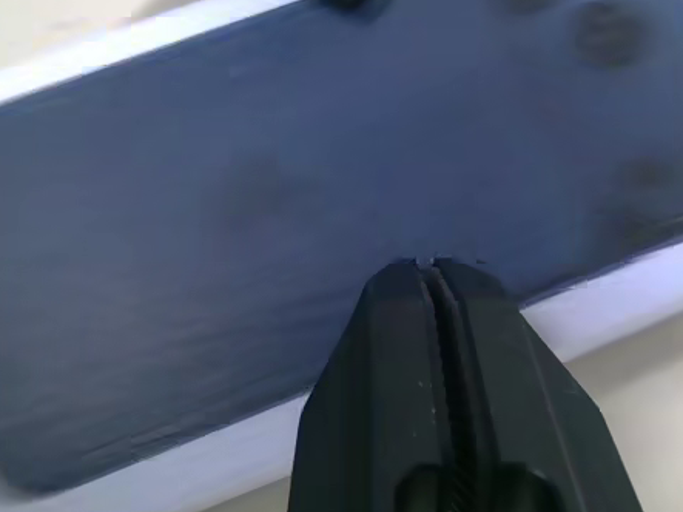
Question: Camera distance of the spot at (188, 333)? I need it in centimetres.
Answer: About 9.8 centimetres

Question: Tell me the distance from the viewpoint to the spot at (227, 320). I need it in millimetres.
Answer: About 99 millimetres

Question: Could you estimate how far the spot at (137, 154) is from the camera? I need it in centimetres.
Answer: About 11.1 centimetres

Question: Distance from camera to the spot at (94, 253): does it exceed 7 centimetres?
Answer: Yes

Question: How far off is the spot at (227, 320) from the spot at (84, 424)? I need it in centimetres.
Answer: About 2.6 centimetres

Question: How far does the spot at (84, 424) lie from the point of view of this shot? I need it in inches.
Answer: About 3.7 inches

